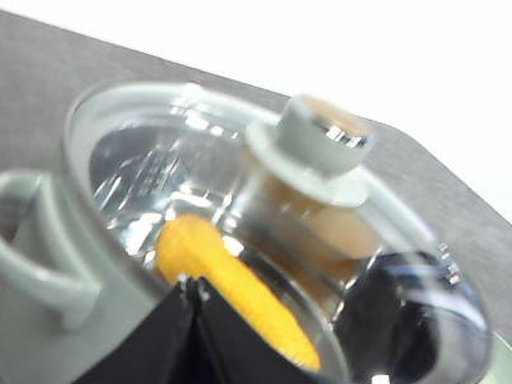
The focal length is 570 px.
Which way, and how far, should the hand shift sideways to be centered on the lid at (372, 295)? In millimetres, please. Leave out the unit. Count left as positive.
Answer:
-114
Tell me how much farther the gripper must advance to line up with the steamer at (52, 295). In millimetres, please. Leave out the unit.
Answer:
70
Along the approach direction, how far is the yellow-orange corn at (234, 283) past the fingertips? In millimetres, please. Leave out the unit.
Answer:
168
